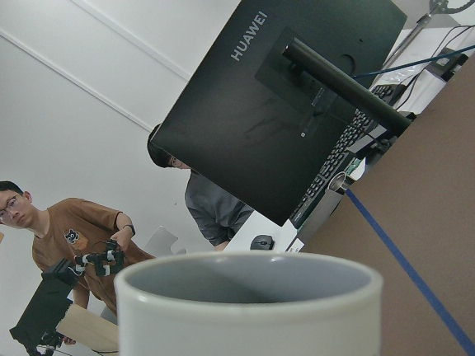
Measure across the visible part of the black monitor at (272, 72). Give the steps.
Actual size: about 31.2 cm
Endpoints: (217, 37), (348, 121)
Apparent size = sqrt((348 - 217)^2 + (121 - 37)^2) = 156 px
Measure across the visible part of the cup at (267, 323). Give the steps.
Actual size: about 8.5 cm
Endpoints: (119, 323), (379, 323)
Apparent size = 379 - 119 = 260 px
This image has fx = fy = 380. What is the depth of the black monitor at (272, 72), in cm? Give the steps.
Depth = focal length * actual size / apparent size = 380 * 31.2 / 156 = 76.0 cm
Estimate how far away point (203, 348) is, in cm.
10.3
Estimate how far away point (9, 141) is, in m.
2.635
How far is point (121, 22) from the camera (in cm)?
234.3
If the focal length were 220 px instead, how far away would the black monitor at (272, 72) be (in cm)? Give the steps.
Depth = focal length * actual size / apparent size = 220 * 31.2 / 156 = 44.0 cm
